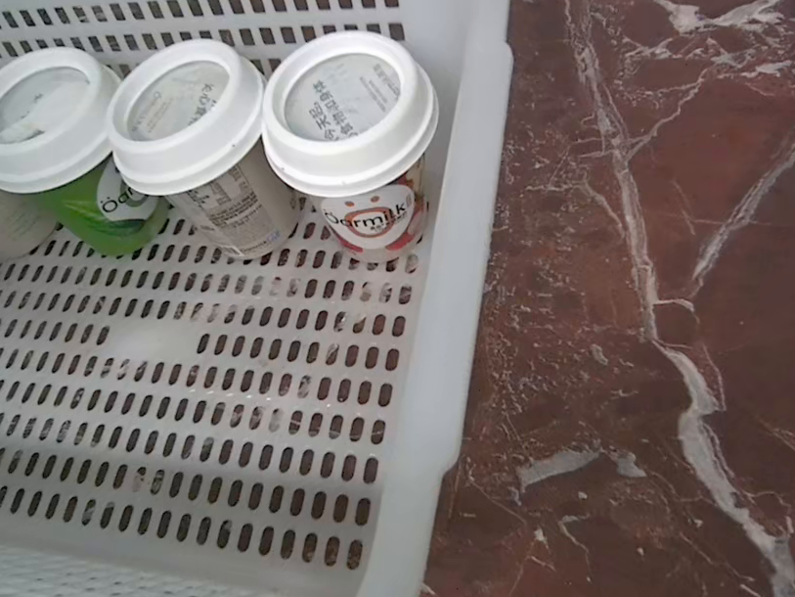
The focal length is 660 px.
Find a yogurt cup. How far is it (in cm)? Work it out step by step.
Pixel: (351, 101)
Endpoints: (263, 134), (425, 152)
Size in the image = sqrt((425 - 263)^2 + (152 - 134)^2) = 163 px
Physical size: about 6.3 cm
Distance from the camera = focal length * physical size / size in the image = 660 * 6.3 / 163 = 25.5 cm
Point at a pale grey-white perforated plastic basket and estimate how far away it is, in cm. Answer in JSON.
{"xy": [65, 472], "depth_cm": 30.6}
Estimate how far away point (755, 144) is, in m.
0.320
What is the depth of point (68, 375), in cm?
32.7
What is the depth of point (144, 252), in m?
0.355
